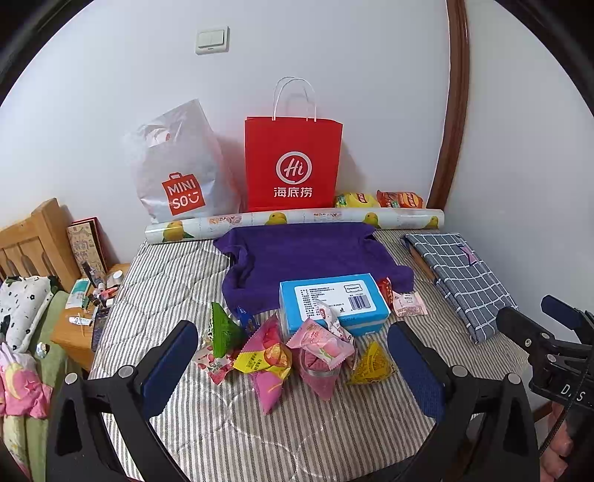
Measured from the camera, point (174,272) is 0.433 m away.
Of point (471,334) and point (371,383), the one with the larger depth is point (471,334).
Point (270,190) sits 0.540 m from the camera.
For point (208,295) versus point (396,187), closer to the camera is point (208,295).
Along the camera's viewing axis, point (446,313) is 0.382 m out.
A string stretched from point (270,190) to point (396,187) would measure 0.471 m.
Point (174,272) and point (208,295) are 0.108 m apart.
